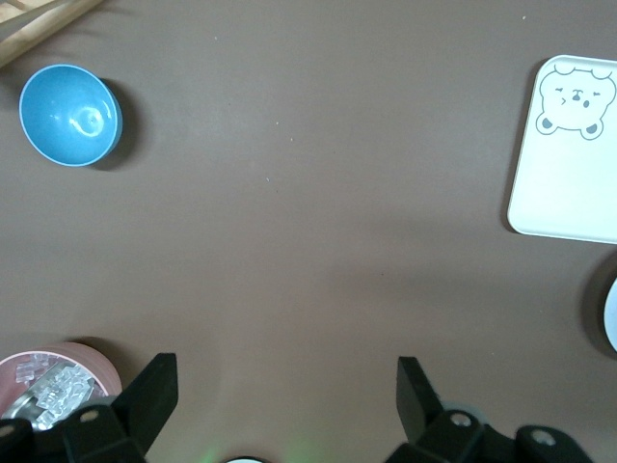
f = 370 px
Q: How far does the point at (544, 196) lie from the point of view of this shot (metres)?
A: 0.585
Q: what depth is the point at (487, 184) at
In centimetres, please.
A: 58.4
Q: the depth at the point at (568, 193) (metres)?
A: 0.585
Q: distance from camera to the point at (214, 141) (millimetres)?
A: 568
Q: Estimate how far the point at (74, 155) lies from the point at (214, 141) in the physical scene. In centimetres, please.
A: 20.2
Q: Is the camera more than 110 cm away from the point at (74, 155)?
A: No.
